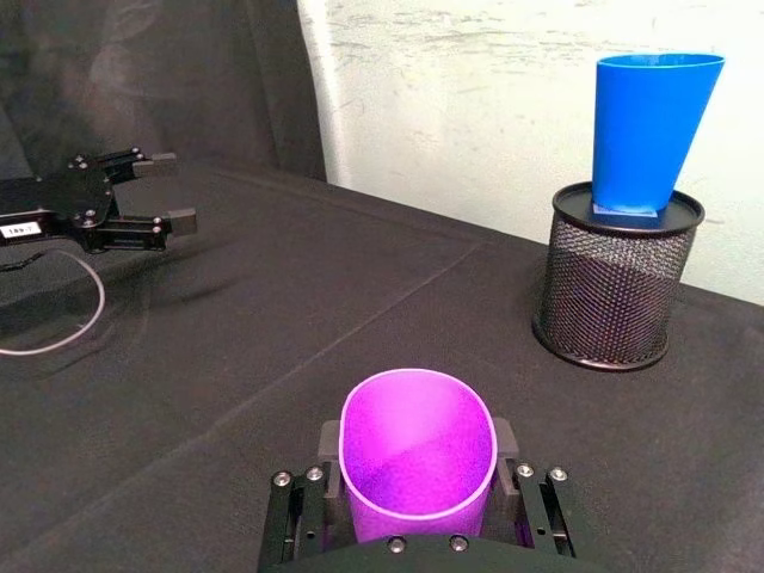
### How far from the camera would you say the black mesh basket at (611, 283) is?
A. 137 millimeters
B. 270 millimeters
B

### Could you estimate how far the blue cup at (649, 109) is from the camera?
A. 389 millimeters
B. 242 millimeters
B

